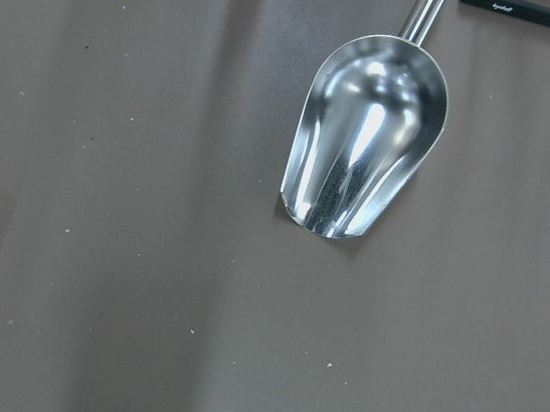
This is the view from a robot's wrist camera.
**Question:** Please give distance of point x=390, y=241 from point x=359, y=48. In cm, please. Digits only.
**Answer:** 14

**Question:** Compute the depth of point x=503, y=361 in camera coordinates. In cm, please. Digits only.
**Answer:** 35

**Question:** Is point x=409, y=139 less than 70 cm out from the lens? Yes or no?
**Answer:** Yes

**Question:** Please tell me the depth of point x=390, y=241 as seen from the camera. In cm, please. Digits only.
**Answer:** 35

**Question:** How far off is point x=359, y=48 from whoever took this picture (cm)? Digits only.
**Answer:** 33

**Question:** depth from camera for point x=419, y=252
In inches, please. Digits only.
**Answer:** 14

